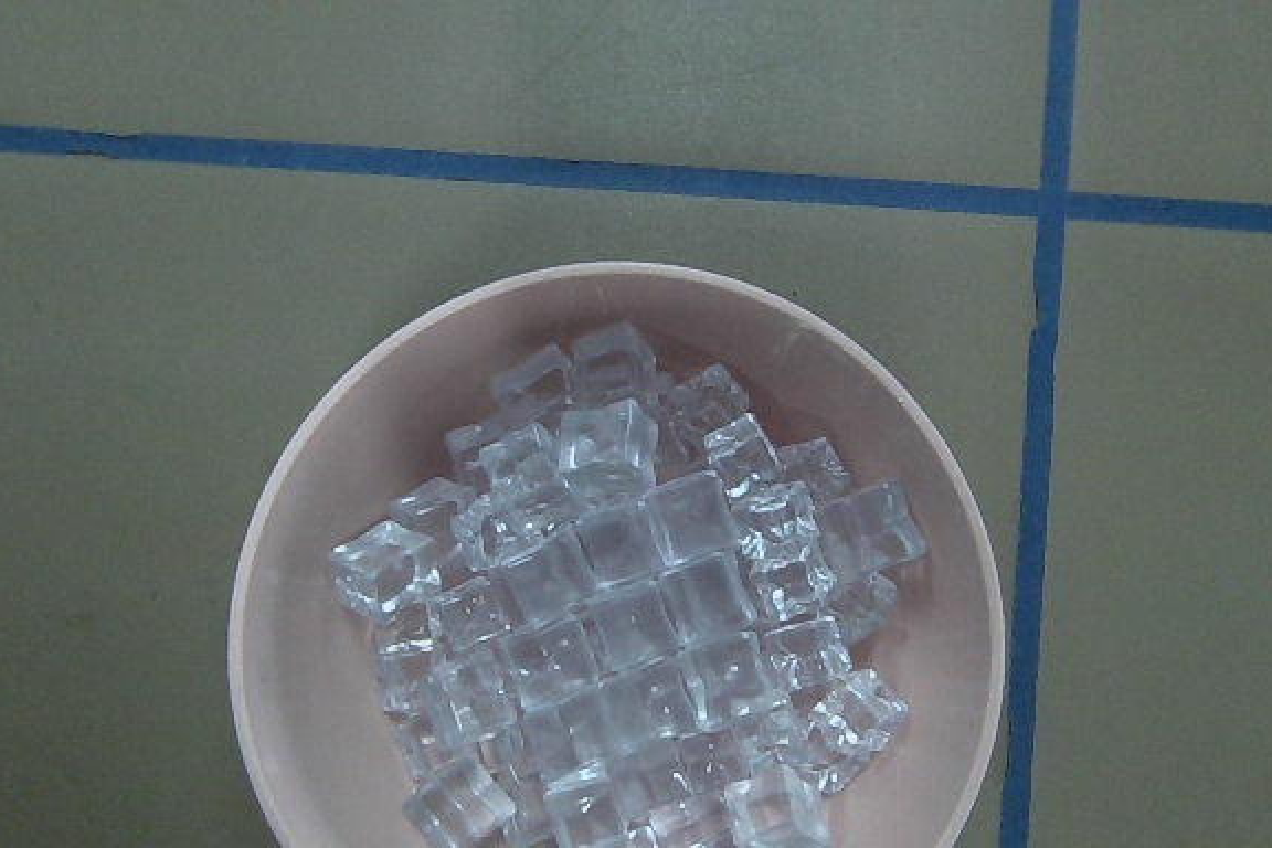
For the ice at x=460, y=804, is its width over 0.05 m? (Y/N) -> N
